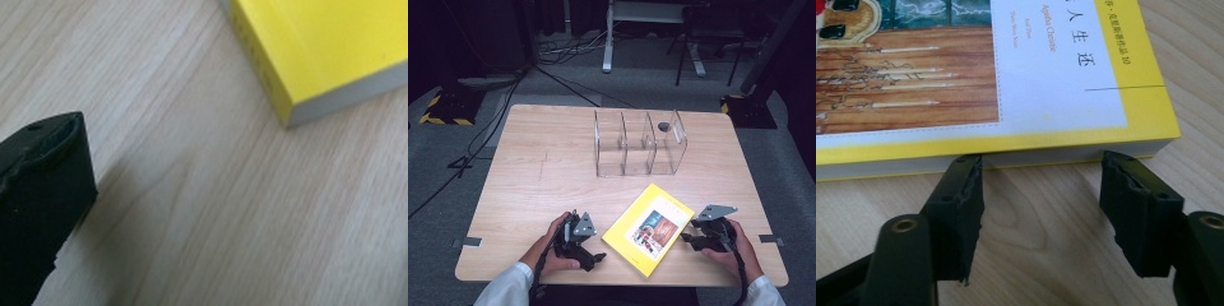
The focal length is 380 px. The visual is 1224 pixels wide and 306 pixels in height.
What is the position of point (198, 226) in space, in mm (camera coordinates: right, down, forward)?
(-1, 18, 94)

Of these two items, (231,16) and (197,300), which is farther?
(231,16)

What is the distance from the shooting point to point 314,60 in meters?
0.09

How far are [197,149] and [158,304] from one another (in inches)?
1.52

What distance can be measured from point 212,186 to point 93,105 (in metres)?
0.04

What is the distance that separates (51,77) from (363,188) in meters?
0.09

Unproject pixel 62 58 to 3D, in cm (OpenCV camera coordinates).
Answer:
(-4.1, -2.8, 11.6)

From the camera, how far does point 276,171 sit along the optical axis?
0.319 feet

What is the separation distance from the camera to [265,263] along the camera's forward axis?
9.0 cm

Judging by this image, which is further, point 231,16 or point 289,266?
point 231,16

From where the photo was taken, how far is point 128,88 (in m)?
0.11

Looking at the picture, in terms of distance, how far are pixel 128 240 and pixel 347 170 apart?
0.06 meters

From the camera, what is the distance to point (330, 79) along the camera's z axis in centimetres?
8.8

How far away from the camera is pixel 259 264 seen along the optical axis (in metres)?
0.09

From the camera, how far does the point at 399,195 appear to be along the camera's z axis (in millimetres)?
92

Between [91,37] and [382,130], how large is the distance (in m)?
0.09

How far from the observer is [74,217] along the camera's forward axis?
0.08 metres

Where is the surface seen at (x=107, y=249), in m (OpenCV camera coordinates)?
(-0.023, 0.023, 0.095)

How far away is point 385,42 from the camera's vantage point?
0.09 metres

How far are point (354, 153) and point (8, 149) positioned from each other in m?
0.08
